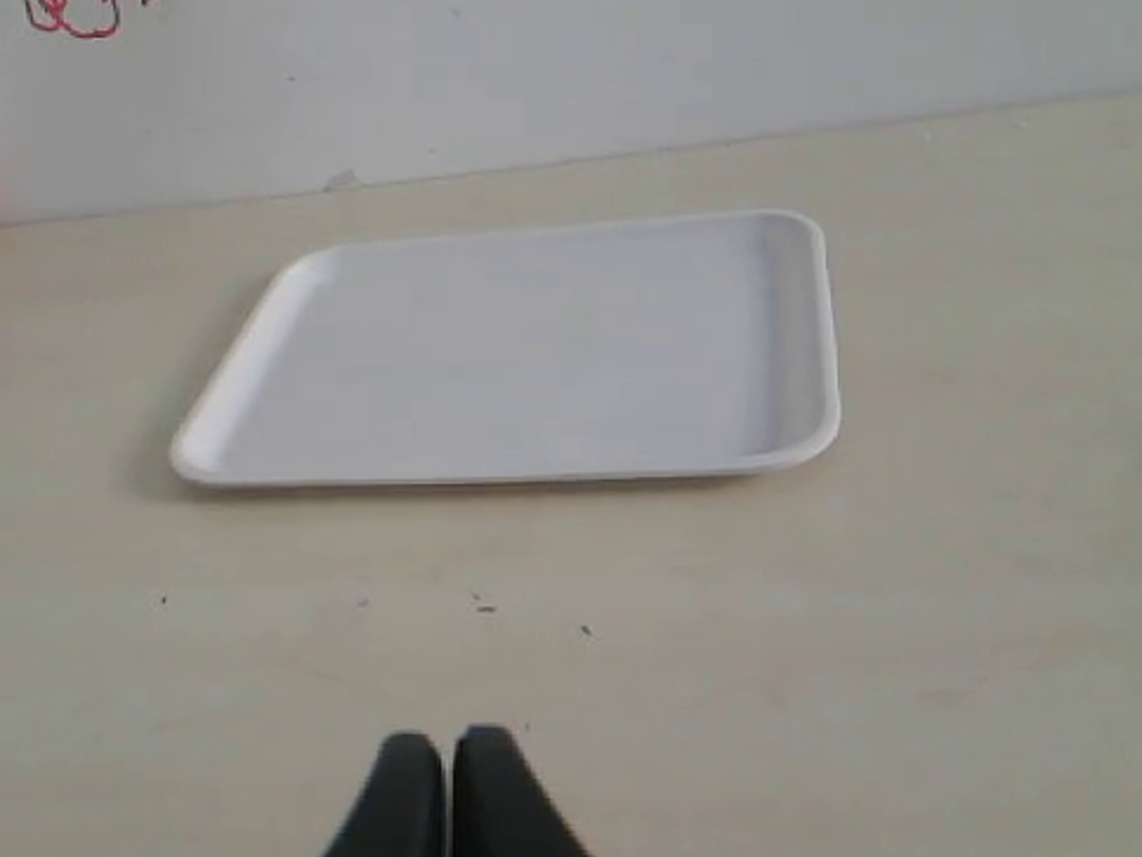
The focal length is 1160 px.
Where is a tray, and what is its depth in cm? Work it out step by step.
Pixel: (666, 345)
Opposite edges: (210, 381), (833, 336)
Size in the image = sqrt((833 - 210)**2 + (381 - 336)**2) = 625 px
Actual size ~ 26.3 cm
Depth = focal length * actual size / size in the image = 1160 * 26.3 / 625 = 48.8 cm
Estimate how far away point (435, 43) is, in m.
0.62
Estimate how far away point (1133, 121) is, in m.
0.56
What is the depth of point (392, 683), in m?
0.36
